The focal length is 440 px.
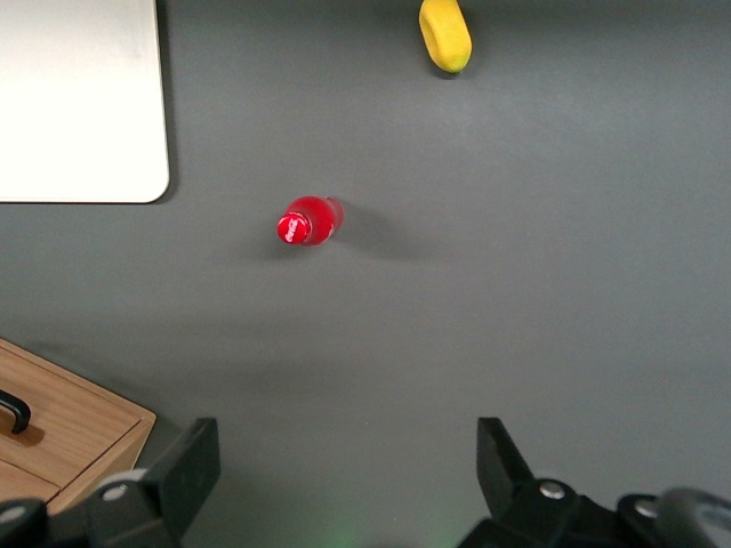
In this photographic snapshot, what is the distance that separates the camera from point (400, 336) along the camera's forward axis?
59.9 centimetres

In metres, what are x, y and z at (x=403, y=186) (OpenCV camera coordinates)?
(0.042, -0.112, 0.560)

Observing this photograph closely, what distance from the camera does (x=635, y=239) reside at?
56.8 cm

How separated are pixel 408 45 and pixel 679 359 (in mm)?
552

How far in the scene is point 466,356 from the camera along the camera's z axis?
0.603 m

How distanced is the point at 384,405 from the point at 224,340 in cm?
23.9

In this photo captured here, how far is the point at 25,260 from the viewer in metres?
0.584

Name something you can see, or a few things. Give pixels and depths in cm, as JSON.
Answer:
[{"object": "cabinet", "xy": [69, 428], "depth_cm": 53.4}]

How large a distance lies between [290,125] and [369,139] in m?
0.100

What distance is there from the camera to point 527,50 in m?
0.525

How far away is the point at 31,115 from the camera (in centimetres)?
54.9

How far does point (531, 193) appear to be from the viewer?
0.558 meters

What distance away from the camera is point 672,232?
0.565 m

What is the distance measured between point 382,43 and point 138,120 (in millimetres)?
318

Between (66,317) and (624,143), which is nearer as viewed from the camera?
(624,143)

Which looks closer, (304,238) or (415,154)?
(304,238)

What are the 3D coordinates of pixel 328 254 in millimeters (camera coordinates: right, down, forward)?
(-55, -27, 579)

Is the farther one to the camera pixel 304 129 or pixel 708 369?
pixel 708 369
